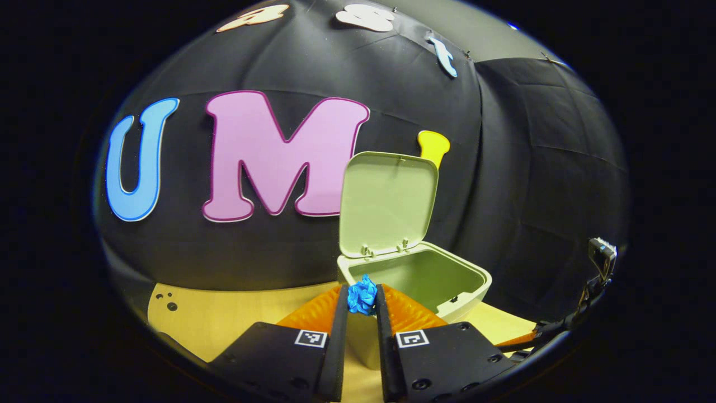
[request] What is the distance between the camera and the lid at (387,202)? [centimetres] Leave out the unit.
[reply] 27.6
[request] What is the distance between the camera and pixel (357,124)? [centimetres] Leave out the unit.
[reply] 35.0
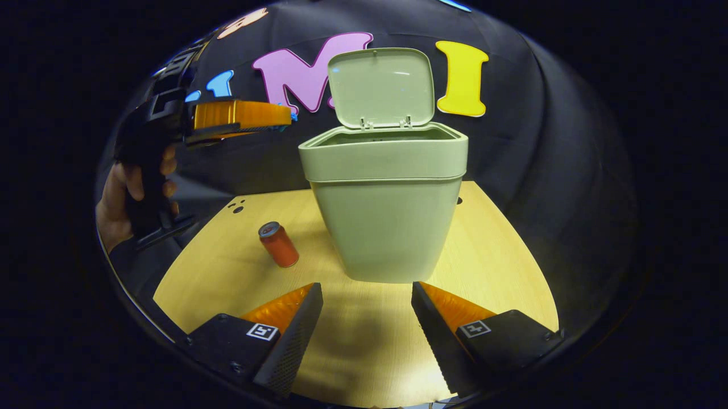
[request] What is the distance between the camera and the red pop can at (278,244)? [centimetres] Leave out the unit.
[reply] 33.9
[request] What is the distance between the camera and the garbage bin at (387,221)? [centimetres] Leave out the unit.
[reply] 21.2
